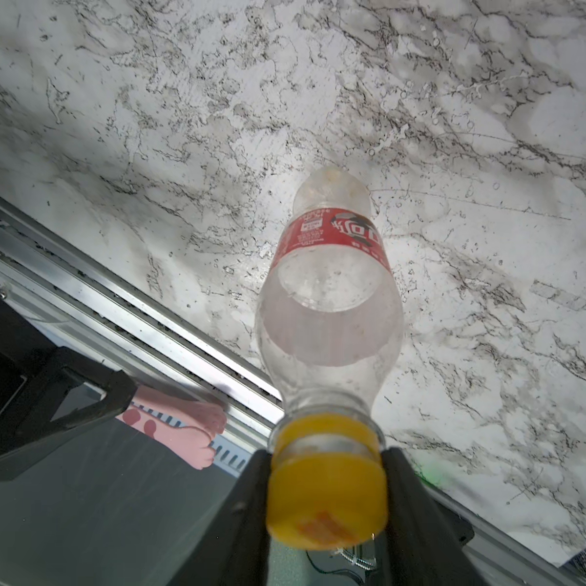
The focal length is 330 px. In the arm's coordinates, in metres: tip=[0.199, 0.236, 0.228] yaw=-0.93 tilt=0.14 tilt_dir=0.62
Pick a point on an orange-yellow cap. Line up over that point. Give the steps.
Orange-yellow cap: pixel (327, 497)
Where the gripper would land: (333, 471)
Error right in the image ~ -0.002 m
Error up in the image ~ 0.016 m (as if seen from straight overhead; perspective puts the point's pixel below the landing spot)
Image right, in the arm's axes = (cos(yaw), sin(yaw)) = (cos(-0.93), sin(-0.93)) = (0.598, -0.802)
Image up, in the arm's axes = (-sin(yaw), cos(yaw)) = (0.802, 0.598)
Move = error right * image right + error up * image up = -0.002 * (0.598, -0.802) + 0.016 * (0.802, 0.598) = (0.012, 0.011) m
Goal = tip + move = (0.199, 0.236) + (0.012, 0.011) = (0.211, 0.247) m
Distance to move = sqrt(0.012**2 + 0.011**2) = 0.016 m
Lined up before moving (within 0.02 m)? 0.016 < 0.02, so yes
